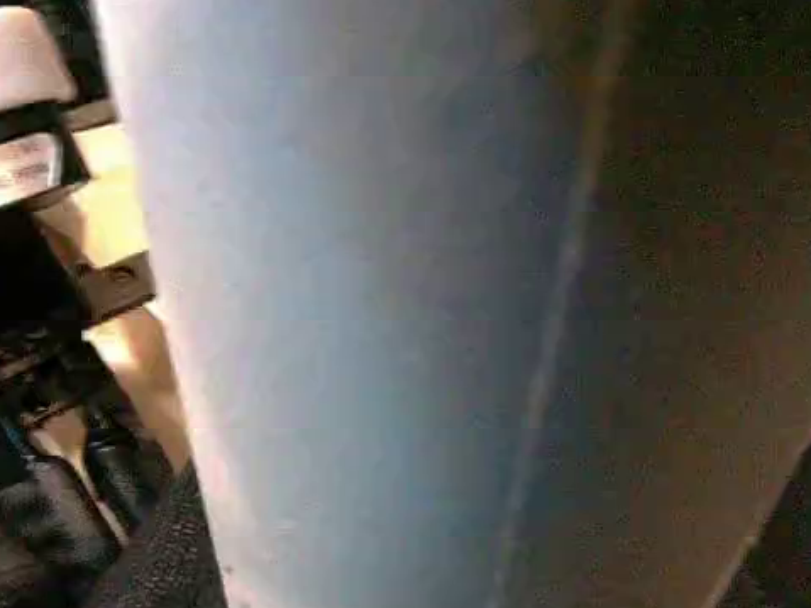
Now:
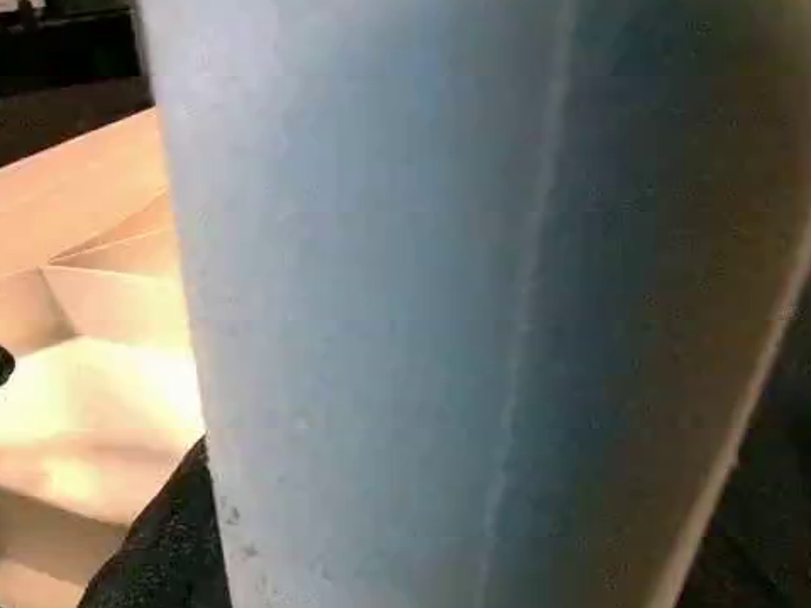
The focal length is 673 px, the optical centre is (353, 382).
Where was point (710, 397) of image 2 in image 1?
on the gripper
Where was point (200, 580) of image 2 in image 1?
on the gripper
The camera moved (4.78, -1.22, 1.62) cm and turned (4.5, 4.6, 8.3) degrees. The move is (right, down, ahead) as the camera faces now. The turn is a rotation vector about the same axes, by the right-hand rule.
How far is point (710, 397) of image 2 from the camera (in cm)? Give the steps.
Match in image 1: it moves with the camera, so can't triangulate
Depth by eye ≈ 4.9 cm
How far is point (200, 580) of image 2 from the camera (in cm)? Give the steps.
Match in image 1: it moves with the camera, so can't triangulate
Depth by eye ≈ 7.5 cm
